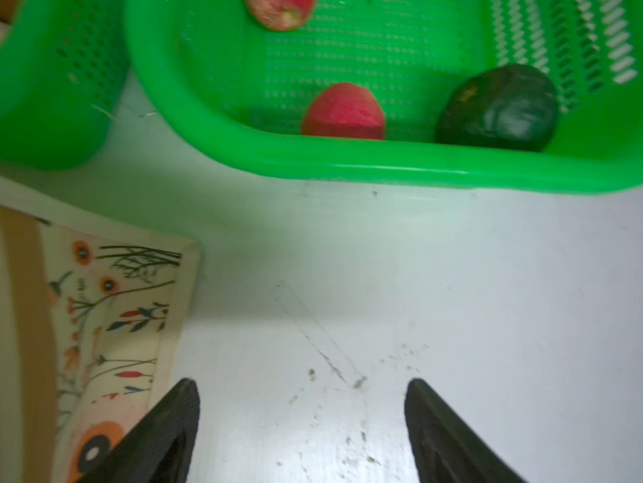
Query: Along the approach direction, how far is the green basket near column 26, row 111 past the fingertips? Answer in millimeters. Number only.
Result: 86
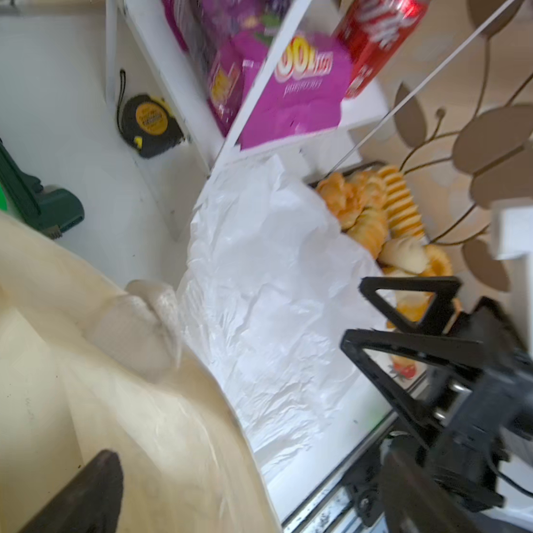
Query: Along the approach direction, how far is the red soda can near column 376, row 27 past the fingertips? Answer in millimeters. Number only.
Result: 313
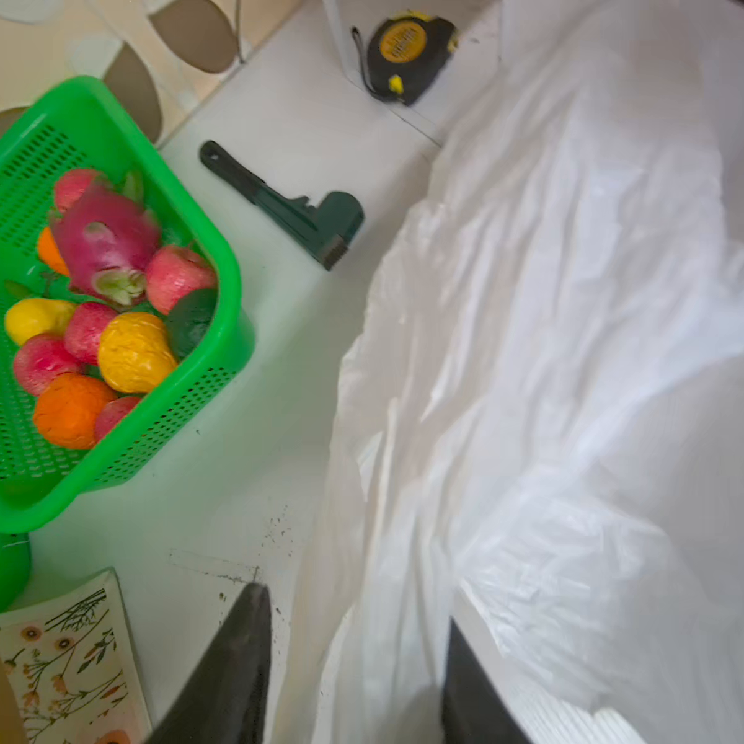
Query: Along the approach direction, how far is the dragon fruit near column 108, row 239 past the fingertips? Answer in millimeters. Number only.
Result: 304
